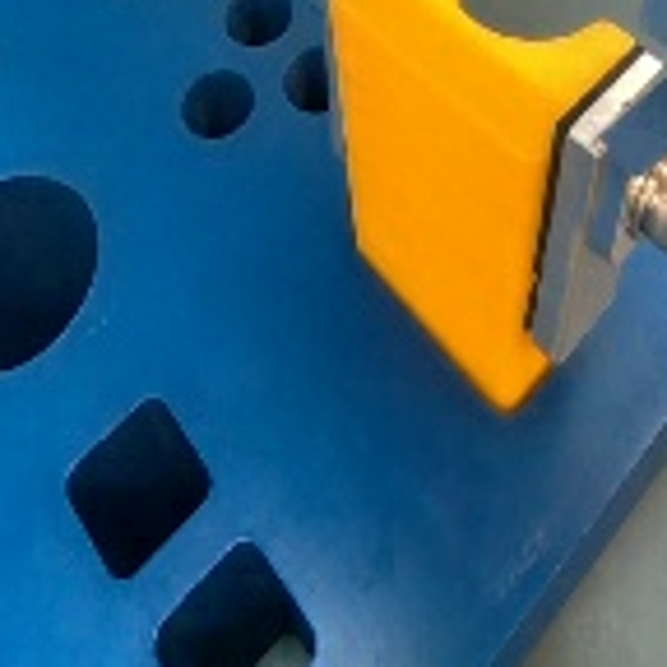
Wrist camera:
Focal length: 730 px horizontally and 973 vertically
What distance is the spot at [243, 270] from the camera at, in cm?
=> 16.5 centimeters.
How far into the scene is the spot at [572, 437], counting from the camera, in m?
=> 0.140 meters.
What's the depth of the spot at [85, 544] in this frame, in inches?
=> 5.6 inches.
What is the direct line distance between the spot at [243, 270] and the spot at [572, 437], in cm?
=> 7.6 centimeters.
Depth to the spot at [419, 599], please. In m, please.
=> 0.130 meters.
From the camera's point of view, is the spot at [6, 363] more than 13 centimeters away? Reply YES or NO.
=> YES.
